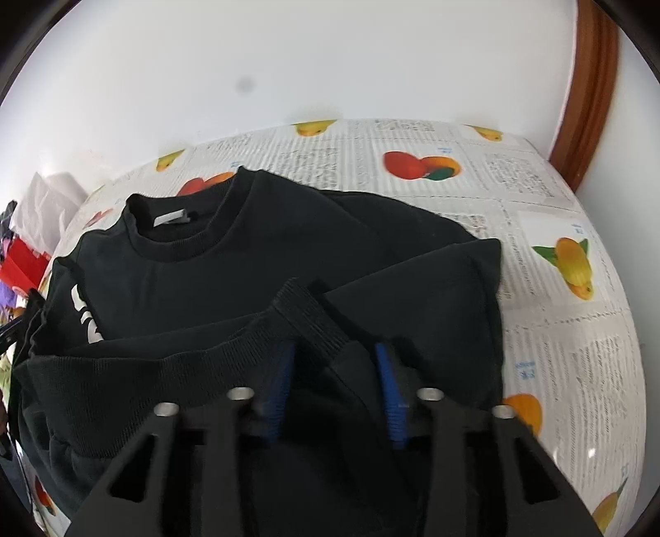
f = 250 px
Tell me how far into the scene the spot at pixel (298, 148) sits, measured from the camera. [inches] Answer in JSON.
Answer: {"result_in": 10.6}
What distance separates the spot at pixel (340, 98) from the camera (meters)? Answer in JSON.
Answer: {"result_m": 0.280}
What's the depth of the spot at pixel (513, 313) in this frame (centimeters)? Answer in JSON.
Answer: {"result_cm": 14.1}
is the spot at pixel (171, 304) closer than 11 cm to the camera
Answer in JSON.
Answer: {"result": false}
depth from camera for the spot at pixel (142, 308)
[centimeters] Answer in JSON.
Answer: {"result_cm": 17.4}
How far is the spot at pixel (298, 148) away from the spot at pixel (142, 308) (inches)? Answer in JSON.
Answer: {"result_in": 9.4}
